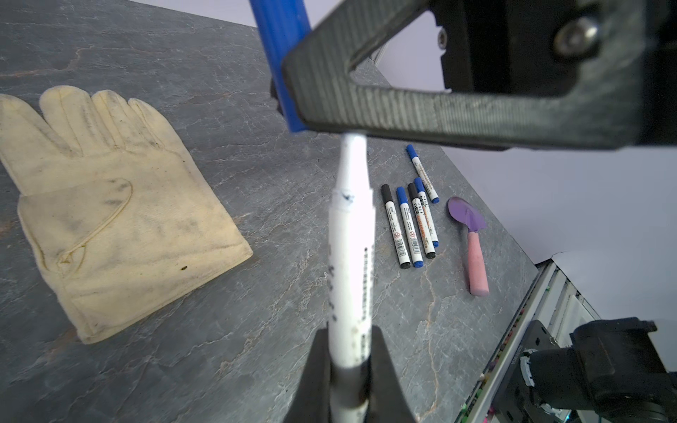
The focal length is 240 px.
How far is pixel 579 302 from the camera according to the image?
505 millimetres

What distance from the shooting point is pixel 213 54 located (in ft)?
1.314

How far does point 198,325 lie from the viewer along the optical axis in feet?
0.677

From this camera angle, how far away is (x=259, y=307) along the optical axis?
235 mm

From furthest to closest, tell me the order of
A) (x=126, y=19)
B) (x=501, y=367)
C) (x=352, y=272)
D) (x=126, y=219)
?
(x=126, y=19)
(x=501, y=367)
(x=126, y=219)
(x=352, y=272)

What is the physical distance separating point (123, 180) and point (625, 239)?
798 millimetres

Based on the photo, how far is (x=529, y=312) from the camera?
0.418m

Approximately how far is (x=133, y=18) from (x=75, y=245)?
361mm

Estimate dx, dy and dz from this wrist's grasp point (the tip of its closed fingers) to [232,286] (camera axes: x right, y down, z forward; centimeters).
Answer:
(-10.8, 2.2, 14.0)

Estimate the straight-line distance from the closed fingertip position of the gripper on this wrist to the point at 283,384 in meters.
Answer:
0.160

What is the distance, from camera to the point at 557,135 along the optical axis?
2.10 inches

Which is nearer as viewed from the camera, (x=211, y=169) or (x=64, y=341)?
(x=64, y=341)

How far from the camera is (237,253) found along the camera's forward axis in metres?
0.245

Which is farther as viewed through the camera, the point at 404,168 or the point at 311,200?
the point at 404,168

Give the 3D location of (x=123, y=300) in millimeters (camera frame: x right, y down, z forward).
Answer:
(-172, 68, 187)

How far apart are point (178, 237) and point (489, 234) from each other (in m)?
0.531

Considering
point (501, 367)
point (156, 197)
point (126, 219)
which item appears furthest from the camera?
point (501, 367)

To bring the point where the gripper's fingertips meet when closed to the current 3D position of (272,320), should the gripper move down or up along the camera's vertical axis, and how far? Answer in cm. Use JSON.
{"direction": "down", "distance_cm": 5.2}

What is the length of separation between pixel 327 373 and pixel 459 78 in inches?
3.92

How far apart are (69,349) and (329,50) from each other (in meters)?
0.256

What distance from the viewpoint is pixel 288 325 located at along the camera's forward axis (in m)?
0.238

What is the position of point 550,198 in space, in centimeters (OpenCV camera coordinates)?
(44.2, -1.8, 50.9)

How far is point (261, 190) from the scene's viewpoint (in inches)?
12.02

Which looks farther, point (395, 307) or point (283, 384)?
point (395, 307)

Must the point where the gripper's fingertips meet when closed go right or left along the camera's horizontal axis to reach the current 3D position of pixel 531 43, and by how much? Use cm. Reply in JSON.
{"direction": "right", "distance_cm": 4.5}

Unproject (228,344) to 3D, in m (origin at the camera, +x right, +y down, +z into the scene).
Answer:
(-0.101, 0.112, 0.208)

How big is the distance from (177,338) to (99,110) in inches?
9.49
